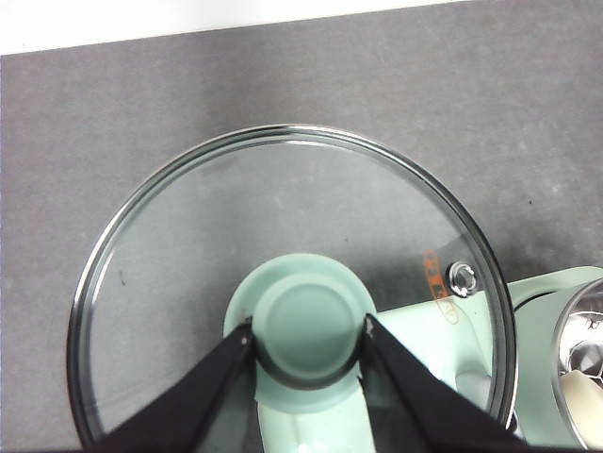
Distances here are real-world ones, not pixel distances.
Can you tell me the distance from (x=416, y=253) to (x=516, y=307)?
10.8cm

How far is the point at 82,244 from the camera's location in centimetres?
43.2

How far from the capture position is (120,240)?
15.6 cm

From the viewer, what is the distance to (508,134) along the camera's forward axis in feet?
1.721

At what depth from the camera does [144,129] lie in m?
0.477

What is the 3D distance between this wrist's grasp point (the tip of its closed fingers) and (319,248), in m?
0.336

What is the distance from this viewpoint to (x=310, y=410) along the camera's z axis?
0.115 m

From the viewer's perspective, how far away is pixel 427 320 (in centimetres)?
33.6

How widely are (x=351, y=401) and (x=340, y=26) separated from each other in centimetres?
49.3

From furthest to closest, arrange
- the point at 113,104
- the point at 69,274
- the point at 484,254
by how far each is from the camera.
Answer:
the point at 113,104, the point at 69,274, the point at 484,254

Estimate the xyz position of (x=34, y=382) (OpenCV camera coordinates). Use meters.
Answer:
(-0.250, 0.142, 0.390)

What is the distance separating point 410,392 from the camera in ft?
0.264

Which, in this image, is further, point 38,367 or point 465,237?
point 38,367

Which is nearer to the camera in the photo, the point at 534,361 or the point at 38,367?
the point at 534,361

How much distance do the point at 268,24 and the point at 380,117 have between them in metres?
0.184

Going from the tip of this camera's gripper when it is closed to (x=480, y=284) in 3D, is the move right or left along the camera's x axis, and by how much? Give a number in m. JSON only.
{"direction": "right", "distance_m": 0.065}

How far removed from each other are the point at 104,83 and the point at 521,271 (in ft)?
1.682

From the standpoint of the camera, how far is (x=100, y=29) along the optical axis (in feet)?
1.606

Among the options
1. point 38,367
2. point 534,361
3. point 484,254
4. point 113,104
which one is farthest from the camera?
point 113,104

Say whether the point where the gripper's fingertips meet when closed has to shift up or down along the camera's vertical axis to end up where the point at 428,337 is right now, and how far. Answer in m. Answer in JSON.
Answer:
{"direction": "down", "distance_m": 0.055}

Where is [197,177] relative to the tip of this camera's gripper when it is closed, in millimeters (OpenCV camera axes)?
(-44, -49, 42)

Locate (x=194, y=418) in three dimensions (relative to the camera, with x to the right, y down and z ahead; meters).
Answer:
(-0.020, 0.033, 0.075)

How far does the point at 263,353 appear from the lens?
109 mm

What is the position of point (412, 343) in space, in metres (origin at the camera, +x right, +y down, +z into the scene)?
(0.080, 0.089, 0.330)

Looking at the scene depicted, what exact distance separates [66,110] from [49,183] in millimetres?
87

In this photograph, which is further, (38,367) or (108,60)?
(108,60)

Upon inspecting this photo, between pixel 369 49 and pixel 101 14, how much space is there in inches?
12.32
